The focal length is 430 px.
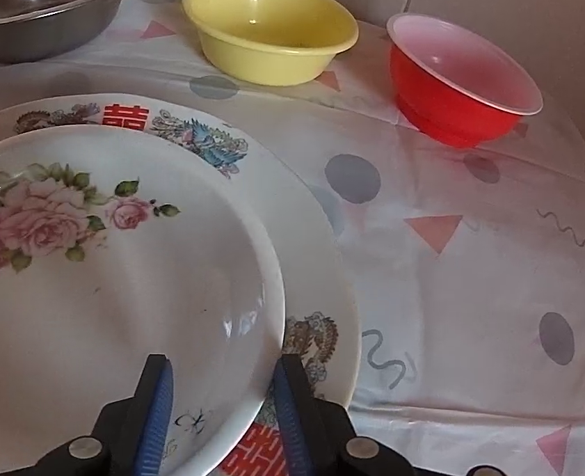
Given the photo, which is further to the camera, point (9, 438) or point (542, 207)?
point (542, 207)

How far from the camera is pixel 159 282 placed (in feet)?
0.494

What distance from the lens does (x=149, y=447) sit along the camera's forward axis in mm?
78

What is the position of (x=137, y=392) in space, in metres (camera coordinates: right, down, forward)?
(-0.036, 0.037, 0.093)

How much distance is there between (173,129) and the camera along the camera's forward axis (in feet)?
0.574

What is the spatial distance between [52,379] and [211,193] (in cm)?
9.0

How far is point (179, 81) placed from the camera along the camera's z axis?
246 millimetres

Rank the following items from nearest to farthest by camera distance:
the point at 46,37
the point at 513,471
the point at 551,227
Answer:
the point at 513,471 < the point at 46,37 < the point at 551,227

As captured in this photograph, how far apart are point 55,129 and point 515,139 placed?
30.9 cm

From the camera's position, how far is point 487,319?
19.7 centimetres

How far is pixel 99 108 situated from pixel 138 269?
0.078 metres

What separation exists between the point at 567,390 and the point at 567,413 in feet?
0.043

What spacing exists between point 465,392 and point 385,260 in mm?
72

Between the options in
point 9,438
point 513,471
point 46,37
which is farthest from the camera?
point 46,37

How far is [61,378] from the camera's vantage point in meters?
0.128

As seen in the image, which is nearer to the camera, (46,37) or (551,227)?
(46,37)

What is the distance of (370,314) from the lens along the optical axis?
0.601 ft

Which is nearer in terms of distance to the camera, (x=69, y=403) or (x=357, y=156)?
(x=69, y=403)

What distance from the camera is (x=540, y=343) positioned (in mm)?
197

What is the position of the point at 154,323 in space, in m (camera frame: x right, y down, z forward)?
(-0.048, 0.030, 0.143)

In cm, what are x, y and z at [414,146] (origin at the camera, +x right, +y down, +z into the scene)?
(7.8, -5.7, 25.8)

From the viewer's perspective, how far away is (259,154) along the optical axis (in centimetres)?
17.3
